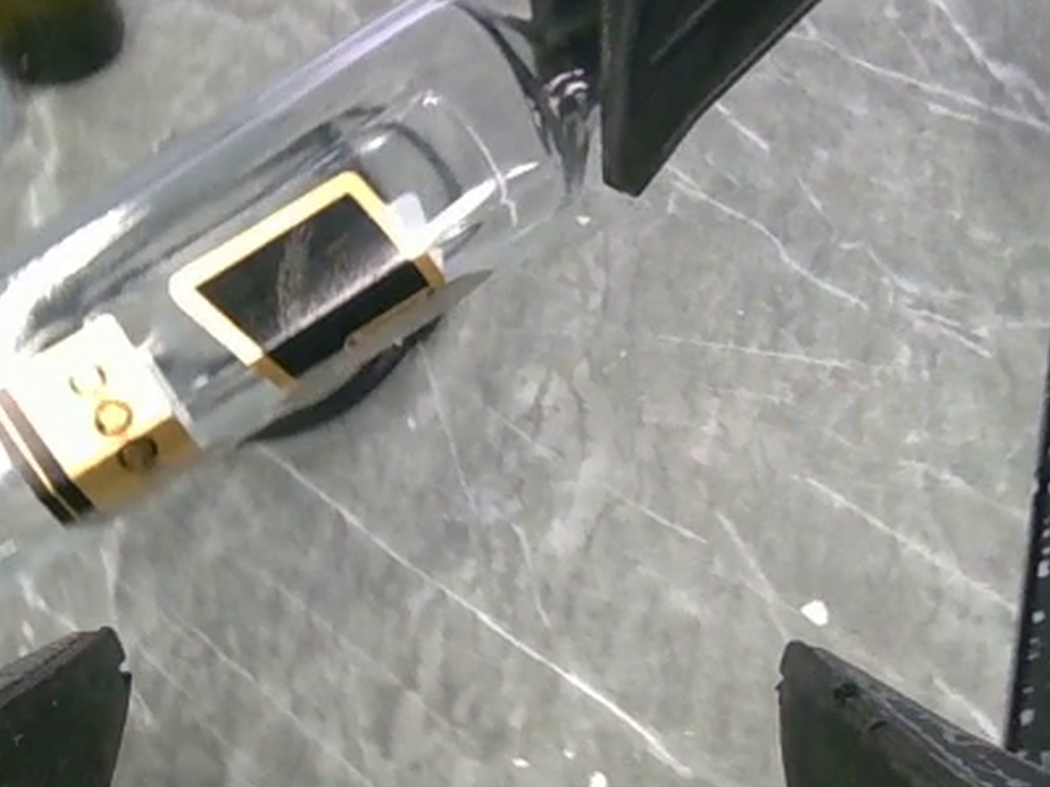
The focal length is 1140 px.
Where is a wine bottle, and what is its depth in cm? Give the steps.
Location: (298, 235)
Endpoints: (131, 172), (280, 414)
Size in pixels = √((280 − 131)² + (414 − 172)²) = 284 px
Real size ≈ 6.7 cm
Depth = focal length × real size ÷ size in pixels = 1140 × 6.7 ÷ 284 = 26.9 cm
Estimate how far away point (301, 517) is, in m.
0.47
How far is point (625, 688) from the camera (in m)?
0.42
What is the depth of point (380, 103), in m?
0.27
